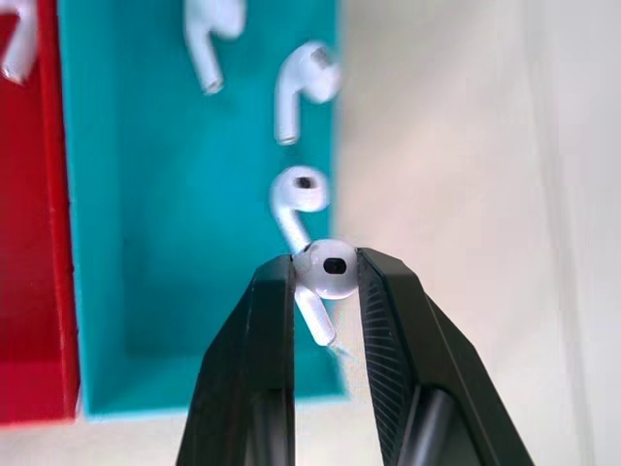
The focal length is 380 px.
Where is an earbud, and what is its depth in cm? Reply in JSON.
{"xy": [320, 83], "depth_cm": 16.0}
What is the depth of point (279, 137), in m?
0.17
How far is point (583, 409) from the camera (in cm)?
22.2
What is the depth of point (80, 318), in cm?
12.7
